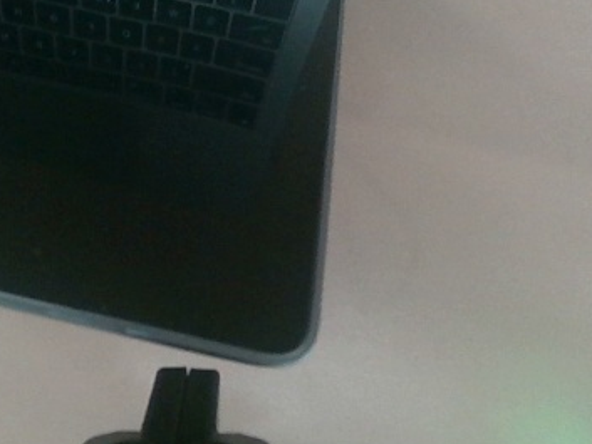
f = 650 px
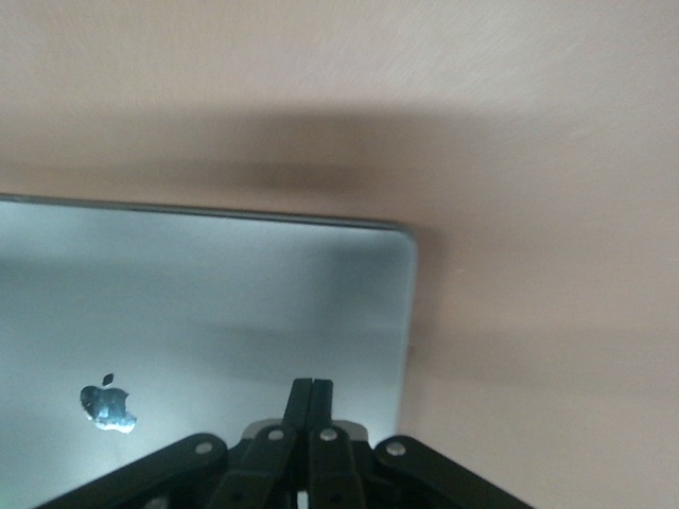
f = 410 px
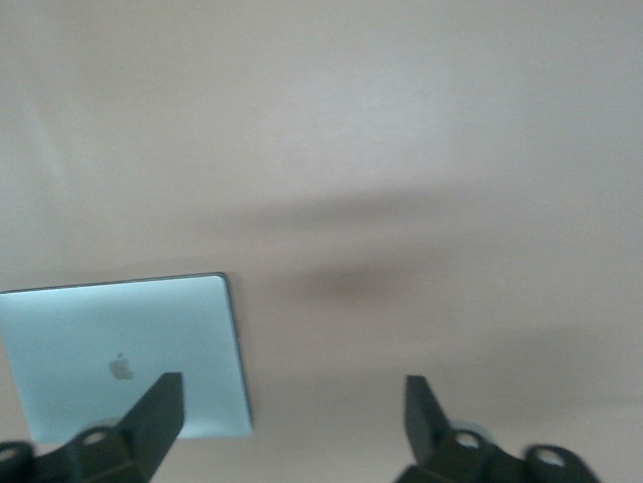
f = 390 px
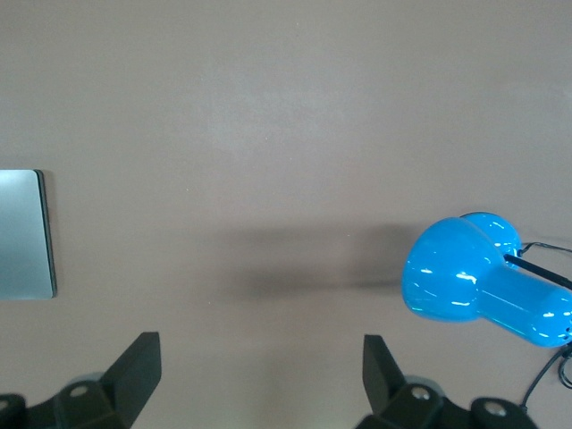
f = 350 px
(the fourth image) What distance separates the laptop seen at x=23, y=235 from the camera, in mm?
546
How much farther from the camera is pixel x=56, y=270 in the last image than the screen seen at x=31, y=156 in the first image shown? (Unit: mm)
422
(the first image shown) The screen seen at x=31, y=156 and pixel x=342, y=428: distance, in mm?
379
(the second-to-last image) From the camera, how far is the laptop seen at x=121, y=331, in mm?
468
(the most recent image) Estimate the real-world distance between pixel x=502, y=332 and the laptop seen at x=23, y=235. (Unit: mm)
813
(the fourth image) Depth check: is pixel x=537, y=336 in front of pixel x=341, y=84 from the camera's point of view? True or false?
true
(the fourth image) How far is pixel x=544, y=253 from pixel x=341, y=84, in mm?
438
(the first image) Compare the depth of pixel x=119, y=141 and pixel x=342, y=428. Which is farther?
pixel x=342, y=428
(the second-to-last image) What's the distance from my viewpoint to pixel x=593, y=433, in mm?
455
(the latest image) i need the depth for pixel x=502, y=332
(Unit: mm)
594
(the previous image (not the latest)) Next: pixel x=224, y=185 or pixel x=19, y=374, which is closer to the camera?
pixel x=224, y=185
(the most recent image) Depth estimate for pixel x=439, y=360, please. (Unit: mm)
600
